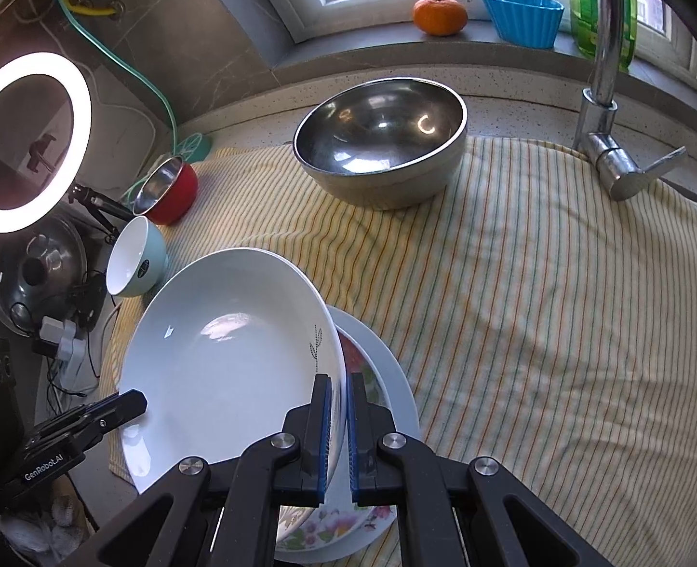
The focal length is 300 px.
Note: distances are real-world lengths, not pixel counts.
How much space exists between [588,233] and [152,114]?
0.82 metres

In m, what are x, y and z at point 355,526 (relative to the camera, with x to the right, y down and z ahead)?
(0.006, 0.140, 0.131)

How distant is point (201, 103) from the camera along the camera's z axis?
18.93 inches

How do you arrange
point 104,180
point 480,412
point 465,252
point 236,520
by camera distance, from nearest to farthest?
point 236,520 < point 480,412 < point 465,252 < point 104,180

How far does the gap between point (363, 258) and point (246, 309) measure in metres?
0.10

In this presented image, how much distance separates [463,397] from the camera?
0.18 m

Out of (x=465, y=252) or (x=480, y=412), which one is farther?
(x=465, y=252)

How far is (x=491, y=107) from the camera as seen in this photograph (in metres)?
0.32

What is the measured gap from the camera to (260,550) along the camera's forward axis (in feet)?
0.12

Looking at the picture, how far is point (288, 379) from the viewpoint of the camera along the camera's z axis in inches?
6.10

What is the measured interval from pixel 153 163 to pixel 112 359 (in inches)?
18.32

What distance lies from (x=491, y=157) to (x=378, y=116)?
115mm

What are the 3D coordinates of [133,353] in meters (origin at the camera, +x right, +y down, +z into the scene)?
(-0.157, 0.049, 0.172)

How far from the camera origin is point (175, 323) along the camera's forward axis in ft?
0.61

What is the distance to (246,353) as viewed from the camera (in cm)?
17.0

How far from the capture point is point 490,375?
0.585ft

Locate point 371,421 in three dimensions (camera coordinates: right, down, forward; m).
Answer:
(0.008, 0.043, 0.087)

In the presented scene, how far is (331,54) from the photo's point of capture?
0.35 metres

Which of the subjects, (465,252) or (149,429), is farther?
(465,252)

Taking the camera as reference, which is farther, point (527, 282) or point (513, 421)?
point (527, 282)

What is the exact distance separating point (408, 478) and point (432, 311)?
15.5 cm

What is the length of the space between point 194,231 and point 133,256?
0.10 metres

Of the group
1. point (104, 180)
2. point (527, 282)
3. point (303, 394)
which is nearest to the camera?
point (303, 394)
